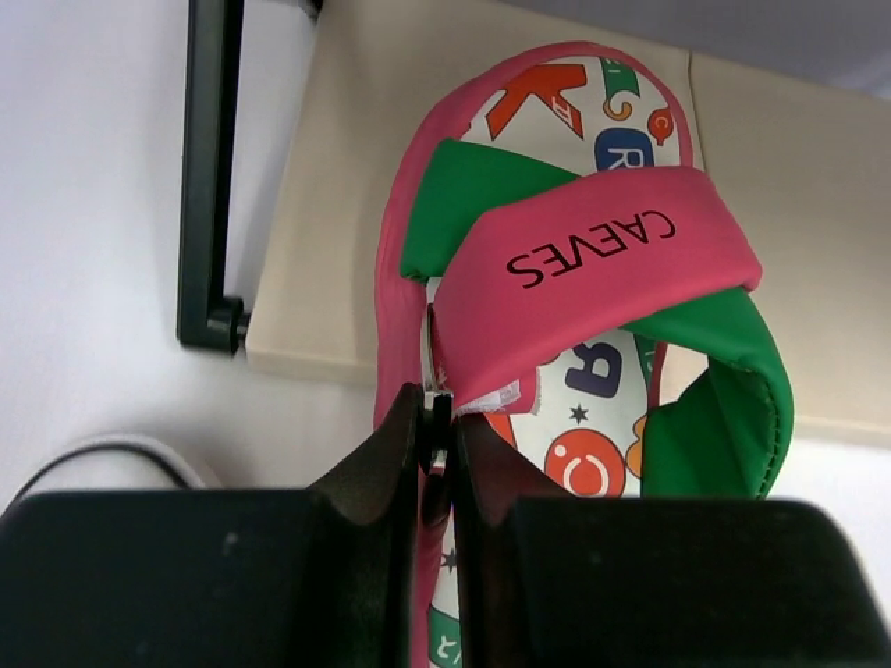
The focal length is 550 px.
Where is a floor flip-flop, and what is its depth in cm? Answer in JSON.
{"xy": [571, 244], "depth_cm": 11.8}
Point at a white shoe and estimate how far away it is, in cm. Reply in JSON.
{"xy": [116, 459], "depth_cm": 18.2}
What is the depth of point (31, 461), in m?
0.21
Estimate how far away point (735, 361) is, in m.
0.12
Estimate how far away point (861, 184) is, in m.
0.34
